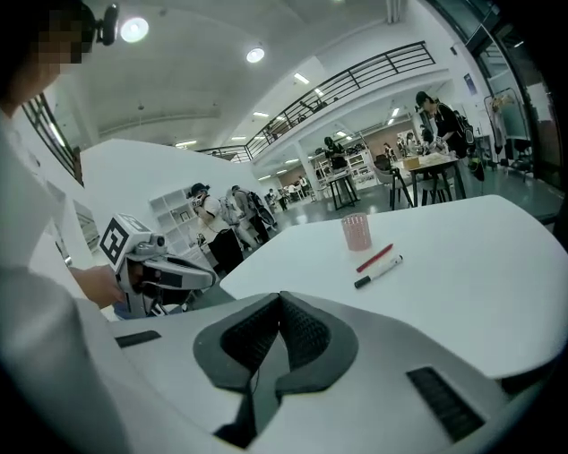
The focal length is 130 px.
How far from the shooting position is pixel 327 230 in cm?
65.4

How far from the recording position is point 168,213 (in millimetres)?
2050

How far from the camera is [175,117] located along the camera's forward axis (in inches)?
145.42

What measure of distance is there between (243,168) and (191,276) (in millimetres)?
4388

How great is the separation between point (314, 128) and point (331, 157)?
1759mm

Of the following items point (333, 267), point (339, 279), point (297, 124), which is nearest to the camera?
point (339, 279)

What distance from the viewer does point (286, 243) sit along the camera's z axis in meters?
0.725

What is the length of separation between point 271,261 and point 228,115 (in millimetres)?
7438

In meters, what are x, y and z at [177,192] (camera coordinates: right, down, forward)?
(-2.107, -0.674, 2.227)

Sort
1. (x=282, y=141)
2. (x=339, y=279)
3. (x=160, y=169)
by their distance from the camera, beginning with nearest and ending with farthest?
1. (x=339, y=279)
2. (x=160, y=169)
3. (x=282, y=141)

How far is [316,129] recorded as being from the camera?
152.11 inches

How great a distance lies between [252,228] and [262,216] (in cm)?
42.6

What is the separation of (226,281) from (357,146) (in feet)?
15.652

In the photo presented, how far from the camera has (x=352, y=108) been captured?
9.694ft

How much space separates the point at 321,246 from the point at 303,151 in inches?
190.60

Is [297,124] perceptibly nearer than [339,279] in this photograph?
No

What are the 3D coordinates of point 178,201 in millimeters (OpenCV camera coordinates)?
(-2070, -509, 2231)

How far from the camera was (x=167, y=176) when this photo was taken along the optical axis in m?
2.091

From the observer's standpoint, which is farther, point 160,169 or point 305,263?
point 160,169

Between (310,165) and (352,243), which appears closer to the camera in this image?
(352,243)

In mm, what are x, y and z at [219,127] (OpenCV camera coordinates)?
(-3327, -5130, 5604)

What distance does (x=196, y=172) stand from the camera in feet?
8.634

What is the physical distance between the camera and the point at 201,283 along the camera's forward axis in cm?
17.0
